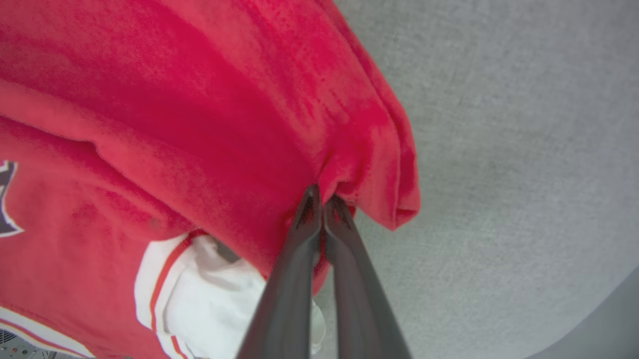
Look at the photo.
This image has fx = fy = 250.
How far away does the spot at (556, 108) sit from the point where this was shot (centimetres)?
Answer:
I'd estimate 11.7 cm.
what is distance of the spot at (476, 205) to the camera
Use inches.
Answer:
5.3 in, roughly.
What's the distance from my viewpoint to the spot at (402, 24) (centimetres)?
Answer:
The depth is 9.6 cm.
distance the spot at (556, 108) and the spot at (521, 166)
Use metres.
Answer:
My estimate is 0.032 m.
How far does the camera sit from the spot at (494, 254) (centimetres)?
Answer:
15.3 cm from the camera.
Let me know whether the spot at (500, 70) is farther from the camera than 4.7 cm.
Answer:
Yep.
